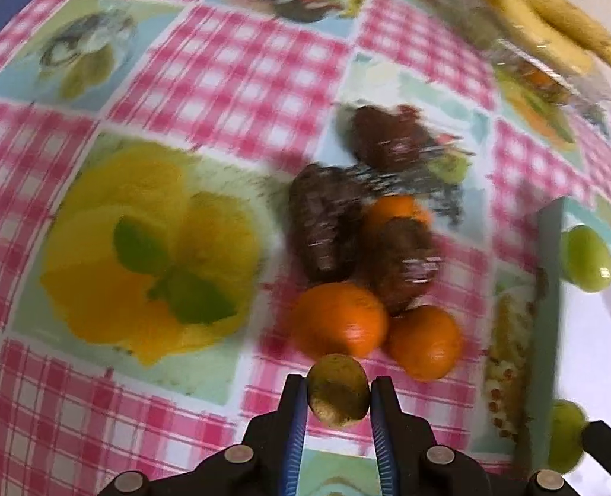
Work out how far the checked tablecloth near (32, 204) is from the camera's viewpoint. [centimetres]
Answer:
15.1 centimetres
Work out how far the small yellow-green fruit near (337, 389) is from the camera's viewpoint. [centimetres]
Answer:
11.3 centimetres
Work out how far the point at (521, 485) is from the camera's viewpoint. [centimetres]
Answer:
5.7 centimetres
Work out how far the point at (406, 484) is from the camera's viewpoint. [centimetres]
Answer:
6.1 centimetres
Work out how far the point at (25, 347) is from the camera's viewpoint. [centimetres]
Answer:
12.8 centimetres
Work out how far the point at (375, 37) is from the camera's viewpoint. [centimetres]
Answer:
24.7 centimetres
